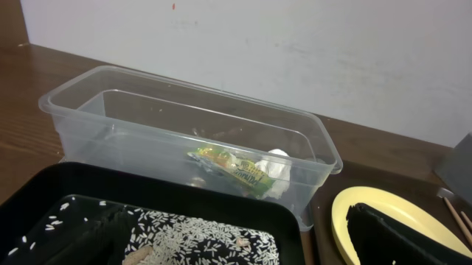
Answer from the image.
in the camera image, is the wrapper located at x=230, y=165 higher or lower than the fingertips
higher
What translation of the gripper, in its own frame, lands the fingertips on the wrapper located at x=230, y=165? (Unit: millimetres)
7 millimetres to the left; 69 millimetres down; 140 millimetres forward
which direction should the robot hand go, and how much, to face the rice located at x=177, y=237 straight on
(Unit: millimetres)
63 millimetres to the left; 137 millimetres down
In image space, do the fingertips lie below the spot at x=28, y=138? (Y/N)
Y
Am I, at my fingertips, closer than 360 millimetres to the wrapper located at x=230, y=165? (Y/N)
Y
